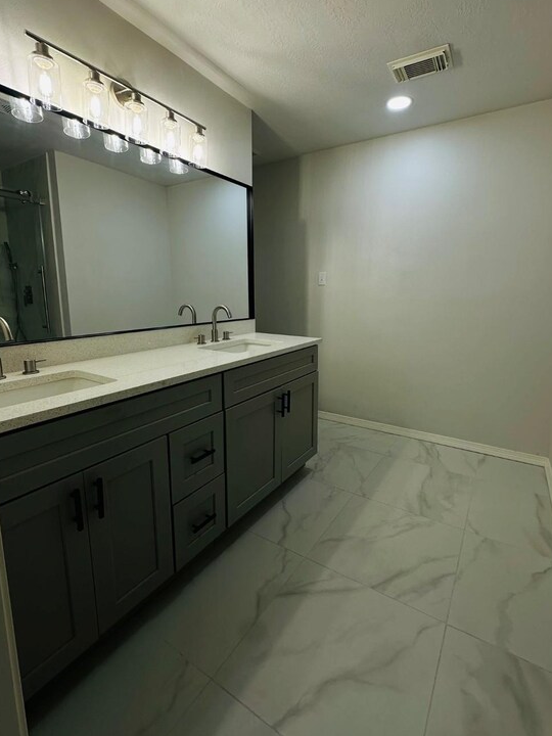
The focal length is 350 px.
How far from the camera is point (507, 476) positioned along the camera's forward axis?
223 cm

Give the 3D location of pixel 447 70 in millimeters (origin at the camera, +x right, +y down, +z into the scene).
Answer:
(906, -1580, 1706)

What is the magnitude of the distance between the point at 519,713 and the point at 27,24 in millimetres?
2718

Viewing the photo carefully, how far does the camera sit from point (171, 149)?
1.72m

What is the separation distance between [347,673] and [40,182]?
6.72 feet

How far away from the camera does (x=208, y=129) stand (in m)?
1.89

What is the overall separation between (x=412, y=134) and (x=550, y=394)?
2056 millimetres

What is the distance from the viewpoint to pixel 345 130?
7.92 ft

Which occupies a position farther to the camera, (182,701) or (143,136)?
(143,136)

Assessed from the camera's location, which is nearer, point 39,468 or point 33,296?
point 39,468

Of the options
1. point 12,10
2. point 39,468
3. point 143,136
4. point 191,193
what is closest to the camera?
point 39,468

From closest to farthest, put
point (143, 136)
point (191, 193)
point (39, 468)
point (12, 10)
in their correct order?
point (39, 468), point (12, 10), point (143, 136), point (191, 193)

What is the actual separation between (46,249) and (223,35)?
1273 mm

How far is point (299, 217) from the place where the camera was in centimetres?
300

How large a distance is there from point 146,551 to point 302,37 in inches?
88.9

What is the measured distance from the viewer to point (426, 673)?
1147 mm

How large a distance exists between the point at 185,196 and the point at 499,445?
105 inches

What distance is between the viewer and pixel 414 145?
94.7 inches

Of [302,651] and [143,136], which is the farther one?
[143,136]

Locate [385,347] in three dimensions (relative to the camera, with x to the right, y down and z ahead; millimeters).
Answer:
(909, -187, 2824)

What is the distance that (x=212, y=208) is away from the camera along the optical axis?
6.82 ft

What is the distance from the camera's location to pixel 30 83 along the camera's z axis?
3.98 ft

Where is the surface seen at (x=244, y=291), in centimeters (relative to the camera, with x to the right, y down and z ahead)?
(-21, -54, 239)
